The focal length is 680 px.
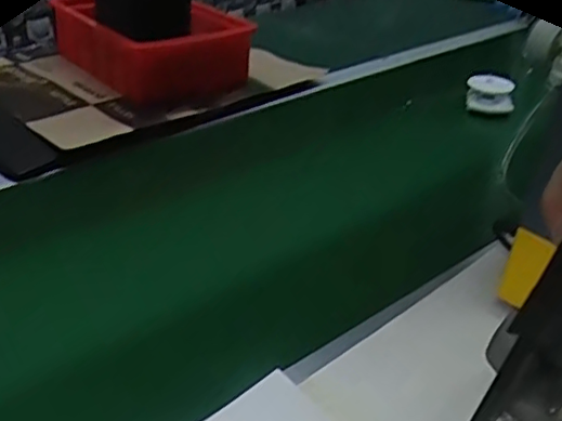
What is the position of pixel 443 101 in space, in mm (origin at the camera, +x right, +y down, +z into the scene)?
(241, -163, 1032)

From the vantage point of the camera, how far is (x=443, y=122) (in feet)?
3.44

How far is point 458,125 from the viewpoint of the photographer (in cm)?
103.8

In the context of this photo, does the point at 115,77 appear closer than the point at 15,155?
No

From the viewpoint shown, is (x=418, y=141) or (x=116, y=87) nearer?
(x=116, y=87)

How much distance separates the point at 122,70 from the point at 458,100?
498 millimetres

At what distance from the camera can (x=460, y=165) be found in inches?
41.04

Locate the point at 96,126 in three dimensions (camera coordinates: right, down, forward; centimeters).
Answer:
(-23.1, -10.6, 84.1)

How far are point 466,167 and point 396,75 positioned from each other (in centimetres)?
17.4

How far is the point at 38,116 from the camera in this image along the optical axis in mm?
866

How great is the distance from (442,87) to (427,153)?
0.10 metres

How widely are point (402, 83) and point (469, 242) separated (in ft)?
0.85

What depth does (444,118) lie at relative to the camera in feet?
3.43

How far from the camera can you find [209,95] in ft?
3.15

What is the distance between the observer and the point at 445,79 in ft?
3.37

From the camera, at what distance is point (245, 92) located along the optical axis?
100.8 centimetres

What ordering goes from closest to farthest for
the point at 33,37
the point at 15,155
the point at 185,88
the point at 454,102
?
1. the point at 15,155
2. the point at 185,88
3. the point at 454,102
4. the point at 33,37

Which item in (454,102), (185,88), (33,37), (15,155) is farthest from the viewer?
(33,37)

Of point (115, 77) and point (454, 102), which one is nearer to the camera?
point (115, 77)

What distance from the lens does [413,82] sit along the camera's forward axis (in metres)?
1.04

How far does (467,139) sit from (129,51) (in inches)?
20.17

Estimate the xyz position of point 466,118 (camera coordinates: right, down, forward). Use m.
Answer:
(0.275, -0.137, 1.037)

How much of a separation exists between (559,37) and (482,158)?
430 mm
